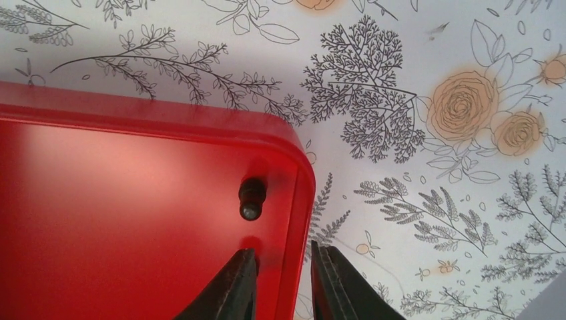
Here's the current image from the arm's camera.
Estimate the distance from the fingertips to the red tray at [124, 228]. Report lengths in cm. 11.5cm.
